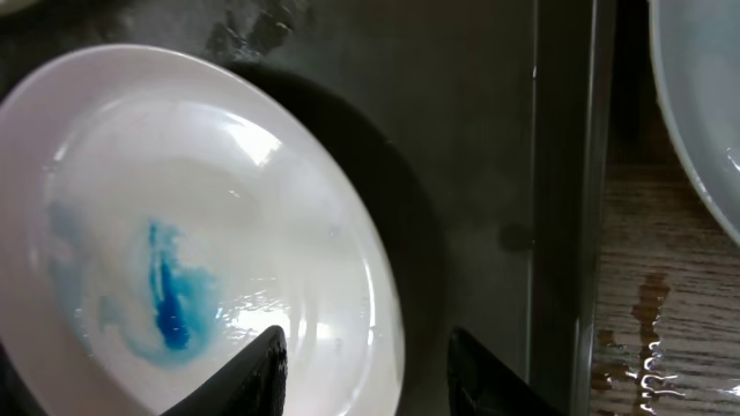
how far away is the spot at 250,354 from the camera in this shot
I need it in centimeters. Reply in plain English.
The range from the camera to the spot at 250,354 is 7.5 cm.
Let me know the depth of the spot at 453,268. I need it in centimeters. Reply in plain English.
The camera is separated from the spot at 453,268 by 12.5 cm.
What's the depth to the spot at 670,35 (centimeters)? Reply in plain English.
The spot at 670,35 is at a depth of 8.8 cm.
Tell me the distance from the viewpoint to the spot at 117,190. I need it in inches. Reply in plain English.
The spot at 117,190 has a depth from the camera of 6.0 in.
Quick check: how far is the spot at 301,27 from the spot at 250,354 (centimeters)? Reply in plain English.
The estimated distance from the spot at 250,354 to the spot at 301,27 is 9.9 cm.
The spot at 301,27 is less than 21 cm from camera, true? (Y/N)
Y.
